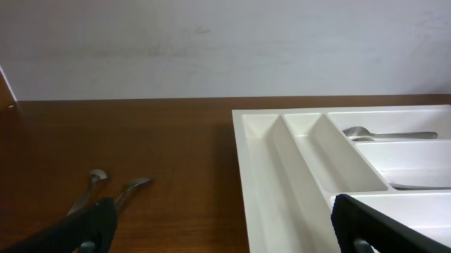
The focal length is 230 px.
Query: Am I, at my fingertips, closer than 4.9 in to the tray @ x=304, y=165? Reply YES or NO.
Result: NO
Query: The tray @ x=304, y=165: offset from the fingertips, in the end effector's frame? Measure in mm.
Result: 107 to the right, 111 down, 184 forward
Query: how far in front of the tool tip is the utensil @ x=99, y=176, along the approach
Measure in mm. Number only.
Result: 211
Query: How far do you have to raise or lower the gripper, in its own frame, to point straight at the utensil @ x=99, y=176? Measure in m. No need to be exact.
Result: 0.15 down
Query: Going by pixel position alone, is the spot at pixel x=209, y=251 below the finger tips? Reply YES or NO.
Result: YES
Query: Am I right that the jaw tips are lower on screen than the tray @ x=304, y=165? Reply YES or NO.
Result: YES
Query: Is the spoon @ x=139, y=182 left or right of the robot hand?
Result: left
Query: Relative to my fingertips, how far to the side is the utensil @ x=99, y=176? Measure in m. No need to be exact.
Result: 0.20 to the left
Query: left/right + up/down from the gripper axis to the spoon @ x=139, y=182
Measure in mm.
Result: 128 to the left, 152 down
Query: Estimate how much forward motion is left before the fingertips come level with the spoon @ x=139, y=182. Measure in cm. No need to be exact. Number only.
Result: 20
